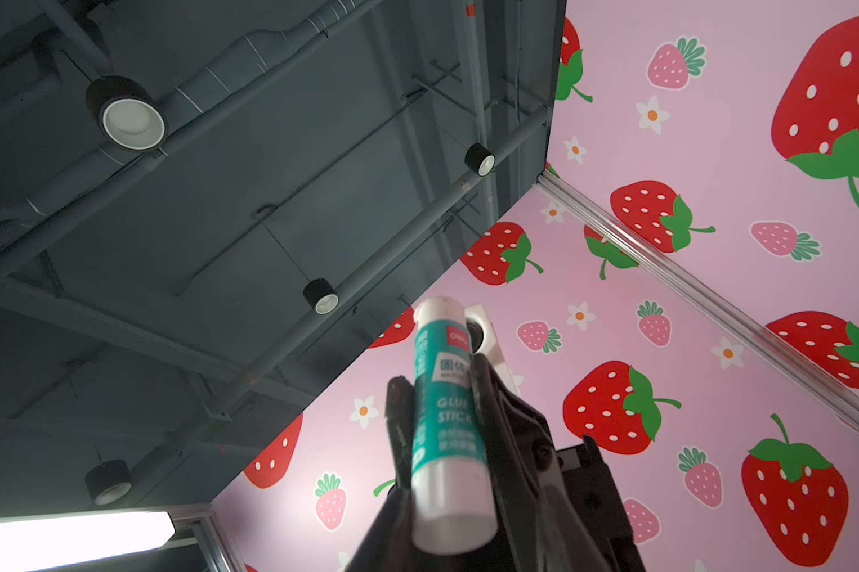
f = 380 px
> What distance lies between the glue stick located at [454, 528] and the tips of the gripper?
0.6 inches
